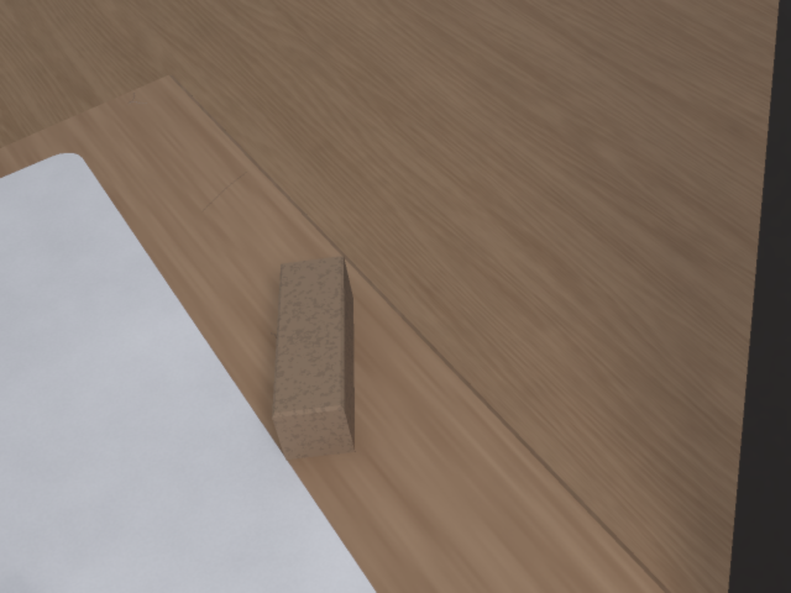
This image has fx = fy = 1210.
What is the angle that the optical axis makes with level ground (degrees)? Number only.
43

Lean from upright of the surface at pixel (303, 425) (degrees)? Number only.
0

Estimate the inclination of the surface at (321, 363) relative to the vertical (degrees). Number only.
90

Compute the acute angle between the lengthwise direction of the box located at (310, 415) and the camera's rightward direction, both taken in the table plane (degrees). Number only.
88

